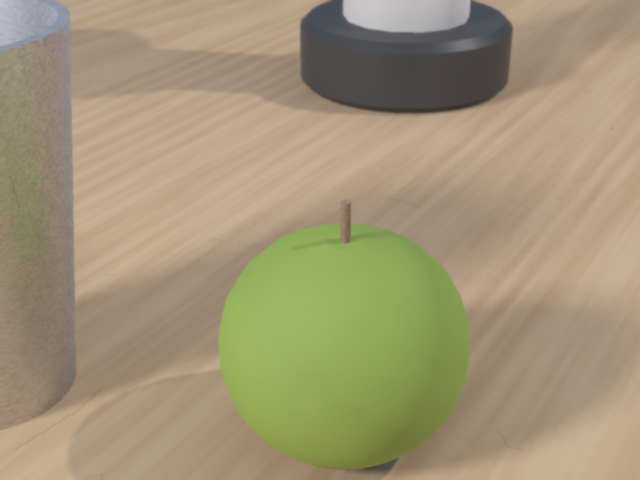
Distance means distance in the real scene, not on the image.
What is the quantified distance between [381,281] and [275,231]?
146 mm

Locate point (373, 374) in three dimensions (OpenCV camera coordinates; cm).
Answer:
(1.2, 2.9, 21.0)

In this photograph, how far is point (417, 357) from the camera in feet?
0.70

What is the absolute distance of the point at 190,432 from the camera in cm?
25.5

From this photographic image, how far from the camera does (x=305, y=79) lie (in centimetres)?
49.8

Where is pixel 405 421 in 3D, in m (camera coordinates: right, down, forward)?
(0.019, 0.041, 0.217)

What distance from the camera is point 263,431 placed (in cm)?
22.5

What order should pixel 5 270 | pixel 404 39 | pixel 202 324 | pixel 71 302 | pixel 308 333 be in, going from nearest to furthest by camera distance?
pixel 308 333, pixel 5 270, pixel 71 302, pixel 202 324, pixel 404 39

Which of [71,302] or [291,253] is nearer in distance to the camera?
[291,253]

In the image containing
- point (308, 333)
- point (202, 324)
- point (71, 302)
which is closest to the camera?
point (308, 333)

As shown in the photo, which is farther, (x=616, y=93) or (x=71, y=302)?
(x=616, y=93)

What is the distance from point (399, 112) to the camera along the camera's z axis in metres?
0.47

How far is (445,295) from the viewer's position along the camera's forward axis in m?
0.23

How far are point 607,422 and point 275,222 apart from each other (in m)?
0.15

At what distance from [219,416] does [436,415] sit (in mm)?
66

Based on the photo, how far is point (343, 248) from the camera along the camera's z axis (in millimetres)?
224

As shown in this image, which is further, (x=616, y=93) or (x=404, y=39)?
(x=616, y=93)

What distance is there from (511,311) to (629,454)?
0.07 m

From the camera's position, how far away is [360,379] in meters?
0.21

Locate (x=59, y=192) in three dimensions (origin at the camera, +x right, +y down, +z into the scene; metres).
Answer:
(-0.065, -0.012, 0.240)

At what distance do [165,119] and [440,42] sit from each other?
136 mm

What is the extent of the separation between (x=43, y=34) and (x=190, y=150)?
210 millimetres

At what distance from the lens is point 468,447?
0.817ft
